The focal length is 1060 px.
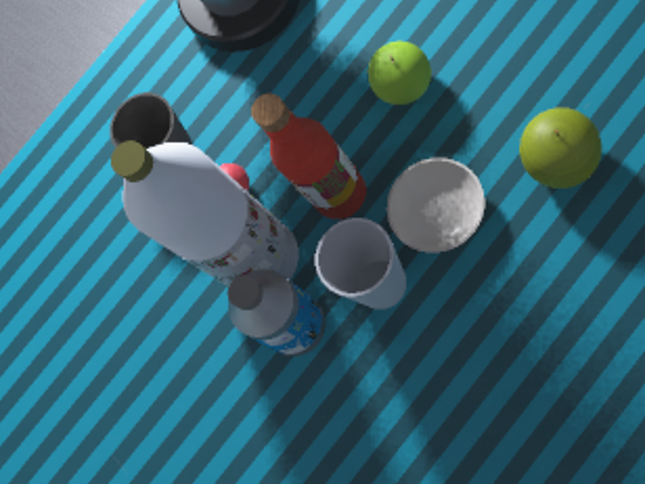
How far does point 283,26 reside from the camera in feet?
3.941

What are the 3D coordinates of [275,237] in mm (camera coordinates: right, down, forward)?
(-47, -4, 1057)

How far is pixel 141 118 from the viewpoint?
1.181m

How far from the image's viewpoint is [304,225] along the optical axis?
113.5 cm

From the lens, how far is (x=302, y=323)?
3.385 ft

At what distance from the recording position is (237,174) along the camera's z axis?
1133mm

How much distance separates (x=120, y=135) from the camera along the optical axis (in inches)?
45.67

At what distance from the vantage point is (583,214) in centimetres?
105.0

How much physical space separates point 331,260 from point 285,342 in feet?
0.301

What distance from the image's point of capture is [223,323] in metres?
1.131

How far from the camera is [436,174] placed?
3.595ft

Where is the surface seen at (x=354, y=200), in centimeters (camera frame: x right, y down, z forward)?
(3.4, -4.4, 110.0)

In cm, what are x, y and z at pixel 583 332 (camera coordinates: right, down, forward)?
(25.3, 8.7, 101.9)
